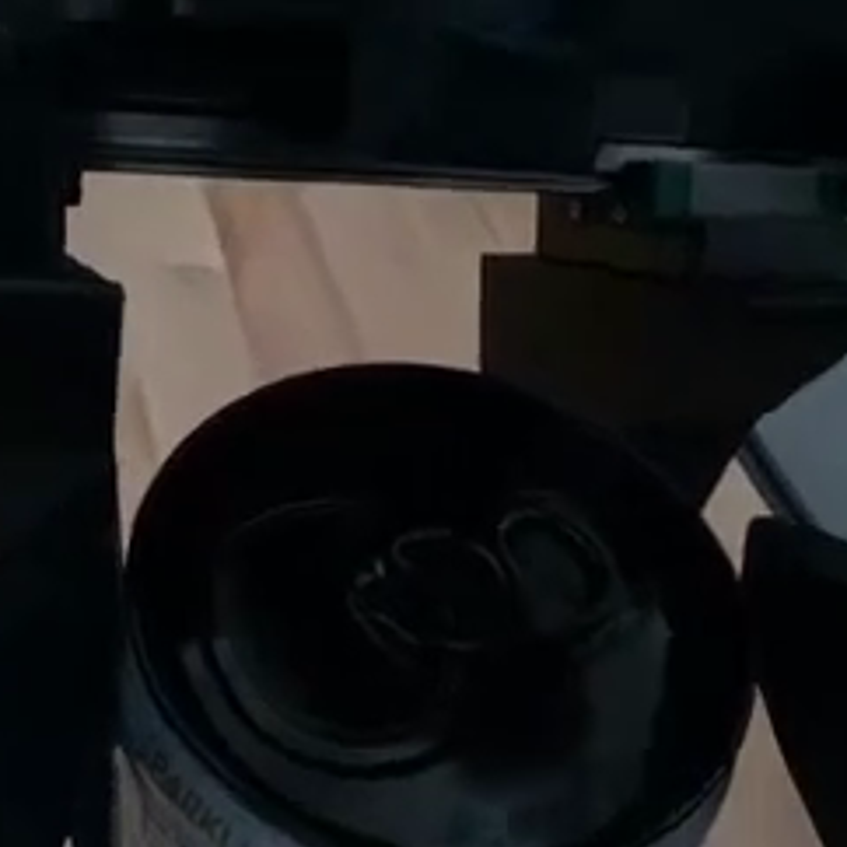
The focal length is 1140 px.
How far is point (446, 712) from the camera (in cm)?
8.6
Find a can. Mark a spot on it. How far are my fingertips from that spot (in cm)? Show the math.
Where the fingertips would meet: at (452, 581), depth ≈ 11.0 cm
Can: at (435, 673), depth ≈ 8.8 cm
Ahead = object depth - fingertip depth = 8.8 - 11.0 = -2.2 cm
Right of the fingertips ≈ -0.3 cm
Down from the fingertips ≈ 0.3 cm
Straight-line distance = √(ahead² + right² + down²) = √((-2.2)² + (-0.3)² + 0.3²) = 2.2 cm
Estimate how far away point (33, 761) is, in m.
0.084
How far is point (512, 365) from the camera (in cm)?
12.7
